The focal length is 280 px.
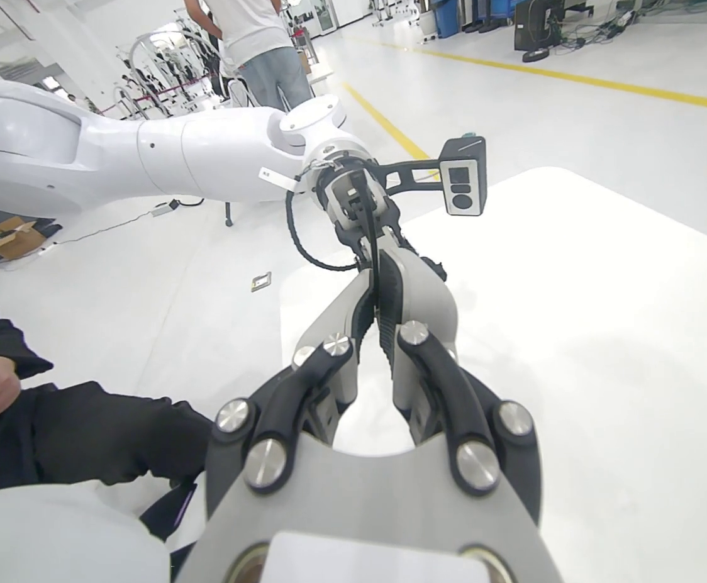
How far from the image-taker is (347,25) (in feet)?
18.111

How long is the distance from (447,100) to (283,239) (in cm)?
219.4

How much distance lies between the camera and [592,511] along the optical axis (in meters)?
0.228

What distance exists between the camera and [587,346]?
0.976ft

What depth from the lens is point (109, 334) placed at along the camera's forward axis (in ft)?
6.355

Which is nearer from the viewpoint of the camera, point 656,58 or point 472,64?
point 656,58

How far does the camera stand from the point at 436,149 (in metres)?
1.985

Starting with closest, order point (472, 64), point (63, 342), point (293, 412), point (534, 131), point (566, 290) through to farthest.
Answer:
point (293, 412) < point (566, 290) < point (534, 131) < point (63, 342) < point (472, 64)

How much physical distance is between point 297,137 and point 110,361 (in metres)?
2.027

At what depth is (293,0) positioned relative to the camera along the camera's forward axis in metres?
5.100

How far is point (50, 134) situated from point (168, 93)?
4.969 metres

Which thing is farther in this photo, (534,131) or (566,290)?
(534,131)

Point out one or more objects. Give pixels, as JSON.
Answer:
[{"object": "thin black zip tie", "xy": [372, 263]}]

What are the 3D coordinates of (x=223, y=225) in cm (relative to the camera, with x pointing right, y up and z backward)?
(-109.3, 58.1, -243.9)

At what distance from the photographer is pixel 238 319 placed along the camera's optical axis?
1.608 metres

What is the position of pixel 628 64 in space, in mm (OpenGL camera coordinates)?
(2153, 1780, -1850)

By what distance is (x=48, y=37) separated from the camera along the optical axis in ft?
14.016

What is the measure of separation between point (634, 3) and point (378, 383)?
14.115 feet
